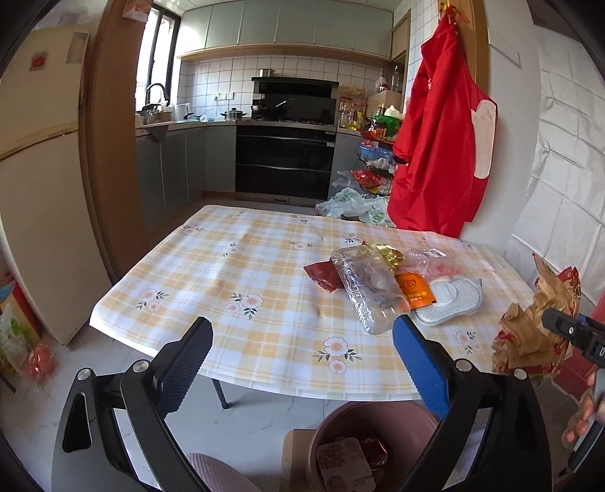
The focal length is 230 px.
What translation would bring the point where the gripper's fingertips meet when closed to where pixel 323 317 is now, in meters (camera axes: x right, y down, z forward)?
(0.040, 0.079, 0.260)

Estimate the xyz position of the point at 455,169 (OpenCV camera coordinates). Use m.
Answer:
(0.507, -0.270, 0.607)

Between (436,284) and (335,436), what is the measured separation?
413mm

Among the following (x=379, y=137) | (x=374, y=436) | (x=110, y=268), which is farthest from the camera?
(x=379, y=137)

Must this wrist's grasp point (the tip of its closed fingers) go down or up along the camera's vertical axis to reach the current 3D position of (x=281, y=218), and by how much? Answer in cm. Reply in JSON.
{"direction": "up", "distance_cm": 14.0}

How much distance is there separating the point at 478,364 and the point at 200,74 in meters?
3.200

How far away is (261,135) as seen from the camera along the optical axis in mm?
1861

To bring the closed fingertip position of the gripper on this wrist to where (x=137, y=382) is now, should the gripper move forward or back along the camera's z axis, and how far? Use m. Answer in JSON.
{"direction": "back", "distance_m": 0.075}

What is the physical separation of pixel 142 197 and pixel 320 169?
4.859 ft

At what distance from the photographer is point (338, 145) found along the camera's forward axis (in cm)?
185.0

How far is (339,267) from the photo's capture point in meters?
0.424

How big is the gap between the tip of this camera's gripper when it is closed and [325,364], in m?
0.224

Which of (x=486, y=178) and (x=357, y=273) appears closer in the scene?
(x=357, y=273)

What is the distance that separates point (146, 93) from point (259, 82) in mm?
1162

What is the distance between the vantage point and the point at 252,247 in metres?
0.567

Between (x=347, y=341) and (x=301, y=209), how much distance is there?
1826mm

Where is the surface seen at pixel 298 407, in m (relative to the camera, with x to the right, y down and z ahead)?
(-0.009, 0.521, 0.652)

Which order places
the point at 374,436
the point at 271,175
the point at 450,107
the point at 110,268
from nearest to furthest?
the point at 374,436 → the point at 450,107 → the point at 110,268 → the point at 271,175

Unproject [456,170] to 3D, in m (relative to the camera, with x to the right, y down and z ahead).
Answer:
(0.512, -0.266, 0.607)

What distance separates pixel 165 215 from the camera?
4.866 ft

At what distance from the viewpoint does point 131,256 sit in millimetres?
1046

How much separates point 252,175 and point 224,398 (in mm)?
1899

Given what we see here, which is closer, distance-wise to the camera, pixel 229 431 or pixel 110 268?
pixel 229 431

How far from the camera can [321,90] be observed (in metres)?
1.980

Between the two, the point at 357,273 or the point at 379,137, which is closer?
the point at 357,273

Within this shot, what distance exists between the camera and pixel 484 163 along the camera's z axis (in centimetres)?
54.8

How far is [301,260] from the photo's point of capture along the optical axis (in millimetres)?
539
